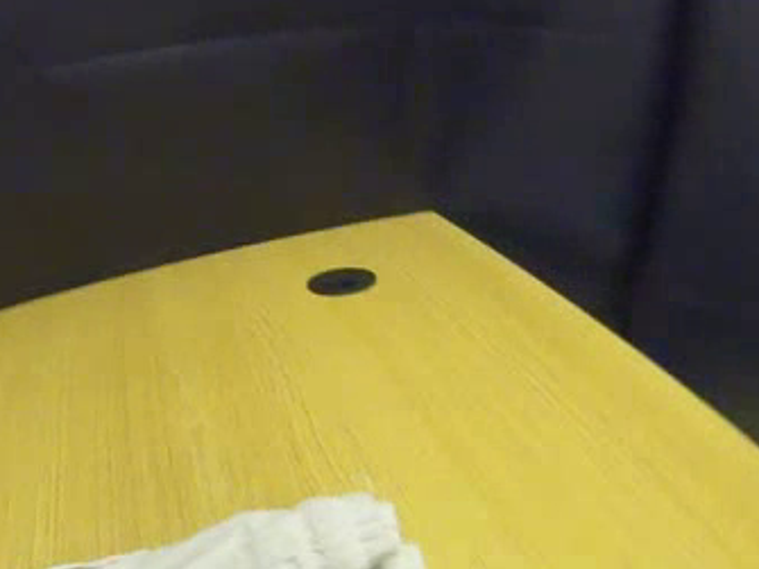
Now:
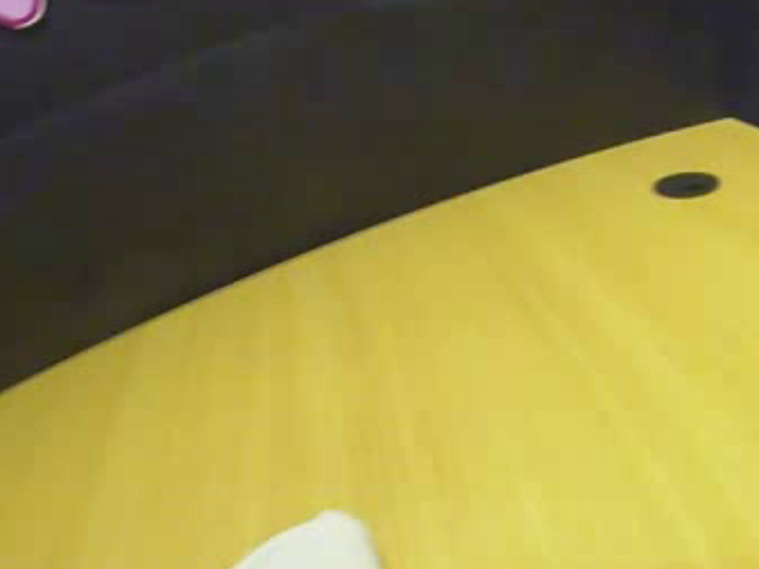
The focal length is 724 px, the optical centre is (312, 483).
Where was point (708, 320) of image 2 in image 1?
[314, 433]
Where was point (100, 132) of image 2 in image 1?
out of view
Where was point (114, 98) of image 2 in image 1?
out of view
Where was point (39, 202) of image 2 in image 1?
out of view
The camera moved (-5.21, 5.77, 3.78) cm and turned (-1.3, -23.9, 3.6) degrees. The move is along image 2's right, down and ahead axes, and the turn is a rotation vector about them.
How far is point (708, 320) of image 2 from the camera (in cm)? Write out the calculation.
Match in image 1: (314, 433)
Lens distortion: too large to triangulate
Estimated depth ≈ 37.2 cm
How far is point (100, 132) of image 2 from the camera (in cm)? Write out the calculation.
Match in image 1: out of view, so can't triangulate
Estimated depth ≈ 53.2 cm
